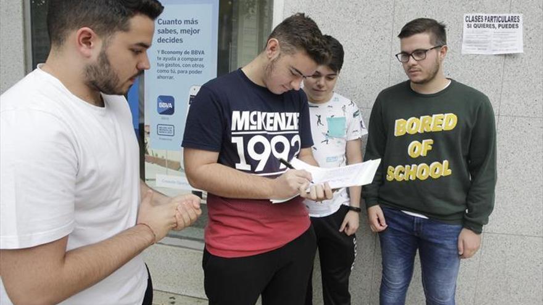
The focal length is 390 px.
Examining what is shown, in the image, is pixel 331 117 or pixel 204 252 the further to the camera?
pixel 331 117

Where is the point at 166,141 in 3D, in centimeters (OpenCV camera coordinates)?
(-94, -10, 348)

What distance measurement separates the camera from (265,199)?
5.98 ft

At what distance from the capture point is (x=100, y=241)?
1158 mm

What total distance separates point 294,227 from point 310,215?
2.04 ft

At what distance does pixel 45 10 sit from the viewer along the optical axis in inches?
142

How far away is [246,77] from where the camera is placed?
1900mm

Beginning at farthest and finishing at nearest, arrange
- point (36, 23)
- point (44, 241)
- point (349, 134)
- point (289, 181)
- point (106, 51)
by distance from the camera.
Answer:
point (36, 23), point (349, 134), point (289, 181), point (106, 51), point (44, 241)

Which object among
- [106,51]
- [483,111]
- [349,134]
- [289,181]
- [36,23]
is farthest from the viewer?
[36,23]

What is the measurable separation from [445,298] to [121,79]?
7.33 ft

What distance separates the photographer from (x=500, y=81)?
8.98 ft

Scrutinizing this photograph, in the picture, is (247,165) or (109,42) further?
(247,165)

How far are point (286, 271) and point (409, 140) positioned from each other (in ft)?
3.56

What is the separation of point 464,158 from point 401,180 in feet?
1.25

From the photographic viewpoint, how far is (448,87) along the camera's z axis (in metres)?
2.30

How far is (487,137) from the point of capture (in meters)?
2.22

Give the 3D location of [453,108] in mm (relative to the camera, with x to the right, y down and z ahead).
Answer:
(1052, -256, 2246)

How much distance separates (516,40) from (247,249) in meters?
2.33

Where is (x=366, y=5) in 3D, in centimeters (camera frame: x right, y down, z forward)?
(70, -109, 288)

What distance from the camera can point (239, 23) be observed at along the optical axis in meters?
3.28

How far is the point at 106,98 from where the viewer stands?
135 centimetres

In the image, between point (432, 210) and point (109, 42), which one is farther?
point (432, 210)

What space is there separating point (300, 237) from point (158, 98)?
2.05 m
